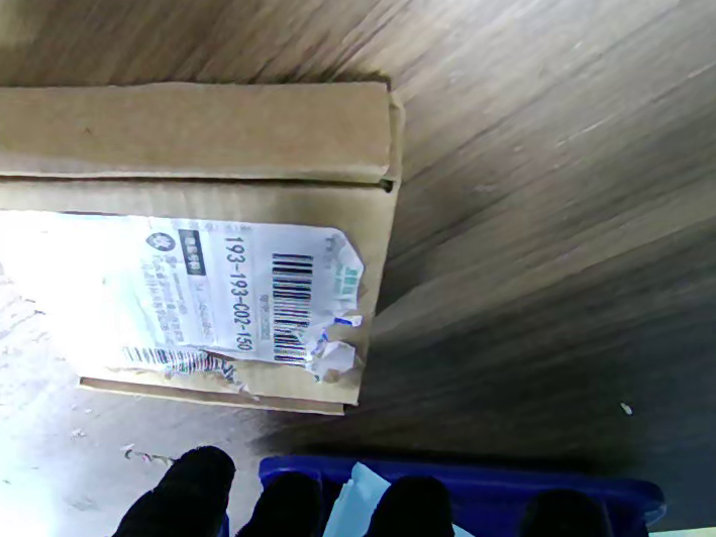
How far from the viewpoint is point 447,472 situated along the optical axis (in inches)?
10.98

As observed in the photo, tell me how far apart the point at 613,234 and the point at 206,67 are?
0.121m

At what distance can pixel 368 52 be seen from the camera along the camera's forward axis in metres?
0.127

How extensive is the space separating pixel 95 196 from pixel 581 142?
4.59 inches

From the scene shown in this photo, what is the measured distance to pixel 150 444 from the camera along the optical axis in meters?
0.316

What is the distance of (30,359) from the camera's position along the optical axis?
240 millimetres

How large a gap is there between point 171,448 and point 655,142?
28.5cm

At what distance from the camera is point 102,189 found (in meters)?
0.115

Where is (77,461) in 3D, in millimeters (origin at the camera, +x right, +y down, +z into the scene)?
(-197, 137, 354)

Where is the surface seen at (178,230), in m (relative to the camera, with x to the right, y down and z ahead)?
(-0.042, -0.009, 0.124)

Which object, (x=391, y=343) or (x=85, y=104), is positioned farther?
(x=391, y=343)

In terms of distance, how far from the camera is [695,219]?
0.554 feet

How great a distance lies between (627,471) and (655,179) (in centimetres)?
19.8

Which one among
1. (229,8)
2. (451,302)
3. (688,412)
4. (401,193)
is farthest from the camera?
(688,412)

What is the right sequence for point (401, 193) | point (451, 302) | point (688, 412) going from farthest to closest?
point (688, 412) > point (451, 302) > point (401, 193)

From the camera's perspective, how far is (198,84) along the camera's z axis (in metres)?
0.130

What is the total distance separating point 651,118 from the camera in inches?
5.66

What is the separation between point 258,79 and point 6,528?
0.637m

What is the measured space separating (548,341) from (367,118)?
0.126 meters

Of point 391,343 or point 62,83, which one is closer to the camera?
point 62,83

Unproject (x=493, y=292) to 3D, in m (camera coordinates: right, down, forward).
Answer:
(0.042, 0.008, 0.192)

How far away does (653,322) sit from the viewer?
20.2cm

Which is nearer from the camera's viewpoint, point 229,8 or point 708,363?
point 229,8
